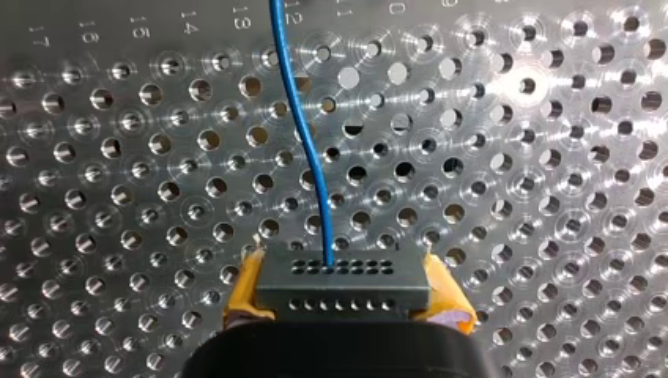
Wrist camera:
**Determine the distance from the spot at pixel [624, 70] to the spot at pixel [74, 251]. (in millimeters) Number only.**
241

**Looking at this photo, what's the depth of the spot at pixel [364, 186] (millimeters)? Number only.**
201

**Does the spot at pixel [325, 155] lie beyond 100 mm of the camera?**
yes

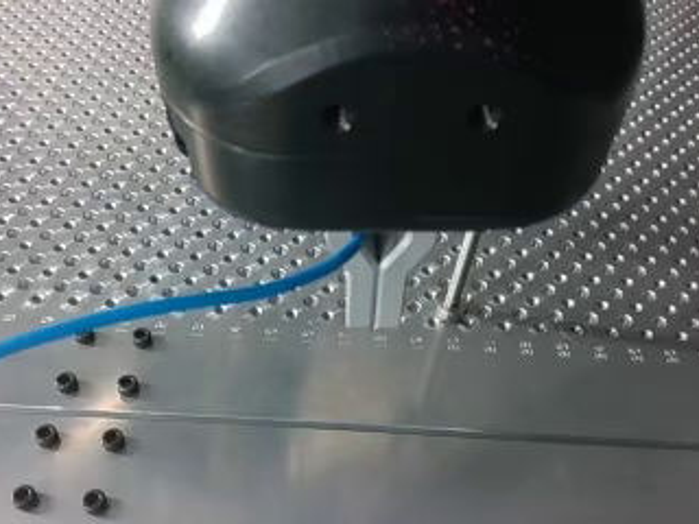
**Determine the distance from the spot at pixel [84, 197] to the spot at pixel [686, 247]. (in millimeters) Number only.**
387

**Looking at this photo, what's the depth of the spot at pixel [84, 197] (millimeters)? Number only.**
421

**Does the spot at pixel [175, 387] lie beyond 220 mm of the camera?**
yes

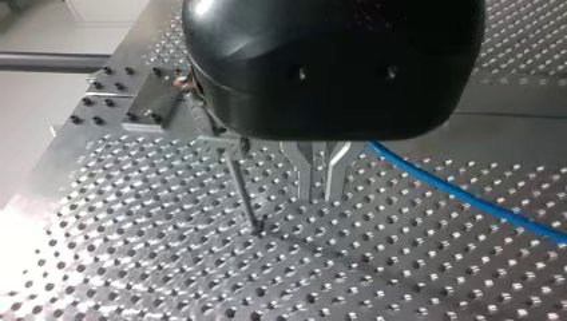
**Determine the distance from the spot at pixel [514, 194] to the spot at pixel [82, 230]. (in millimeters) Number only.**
392

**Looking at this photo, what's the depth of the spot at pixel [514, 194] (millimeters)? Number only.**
359

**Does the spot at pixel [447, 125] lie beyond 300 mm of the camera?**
yes

